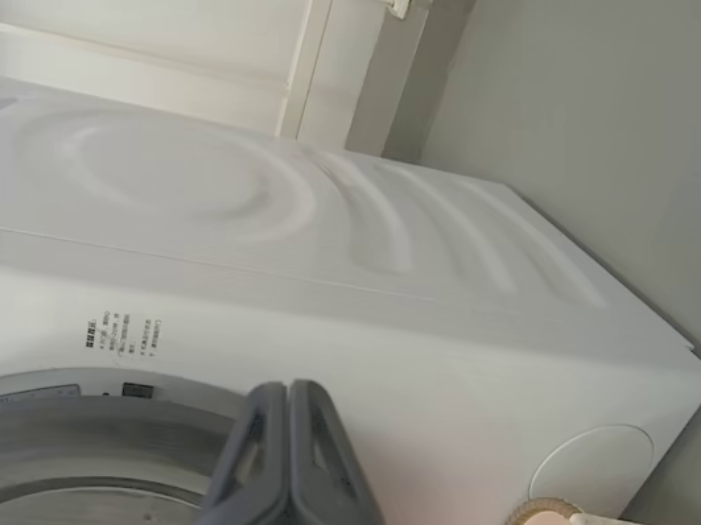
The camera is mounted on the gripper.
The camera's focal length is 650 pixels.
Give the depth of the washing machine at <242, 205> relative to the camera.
54.6 centimetres
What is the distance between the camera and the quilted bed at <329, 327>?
not in this picture
